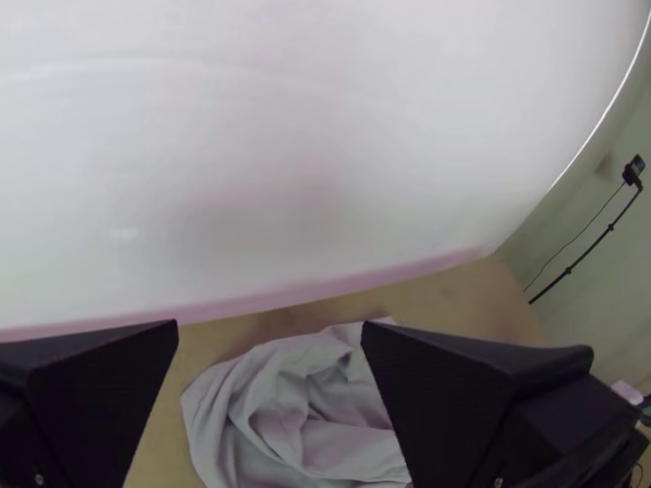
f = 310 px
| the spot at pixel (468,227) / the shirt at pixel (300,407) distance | 16.3 inches |
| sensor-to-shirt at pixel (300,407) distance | 10.5 inches |
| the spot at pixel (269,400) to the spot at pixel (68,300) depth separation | 3.2 inches |
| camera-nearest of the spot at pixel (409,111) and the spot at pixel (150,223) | the spot at pixel (150,223) |
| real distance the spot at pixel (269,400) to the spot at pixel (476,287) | 17.6 inches |
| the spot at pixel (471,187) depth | 15.8 inches |
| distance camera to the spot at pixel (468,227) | 20.2 inches |
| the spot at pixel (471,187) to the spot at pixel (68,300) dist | 18.7 inches |
